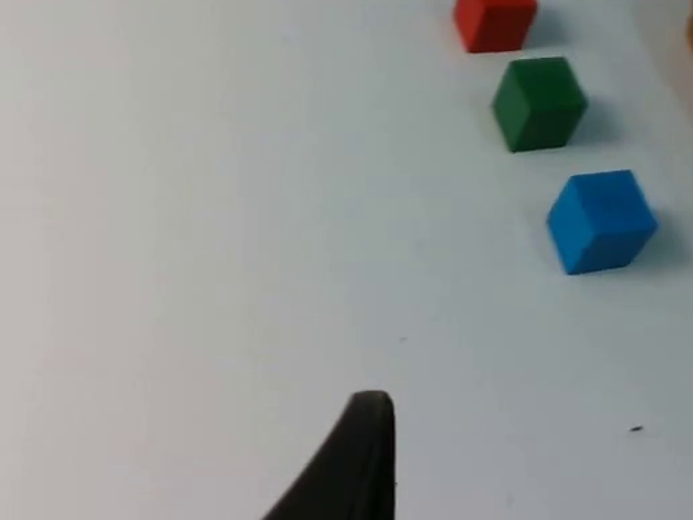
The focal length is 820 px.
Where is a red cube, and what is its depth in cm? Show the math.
Pixel: (497, 3)
Opposite edges: (454, 9), (536, 9)
Size in pixels = 536 - 454 = 82 px
Actual size ≈ 7.1 cm
Depth = focal length · actual size / size in pixels = 820 · 7.1 / 82 = 71.0 cm
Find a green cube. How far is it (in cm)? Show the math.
Pixel: (539, 104)
Opposite edges: (493, 108), (586, 98)
Size in pixels = √((586 - 493)² + (108 - 98)²) = 94 px
Actual size ≈ 7.5 cm
Depth = focal length · actual size / size in pixels = 820 · 7.5 / 94 = 65.4 cm
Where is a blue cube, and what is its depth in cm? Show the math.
Pixel: (601, 218)
Opposite edges: (553, 237), (647, 203)
Size in pixels = √((647 - 553)² + (237 - 203)²) = 100 px
Actual size ≈ 6.8 cm
Depth = focal length · actual size / size in pixels = 820 · 6.8 / 100 = 55.8 cm
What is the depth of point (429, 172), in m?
0.60
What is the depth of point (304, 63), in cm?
64.4
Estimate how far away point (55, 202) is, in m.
0.53
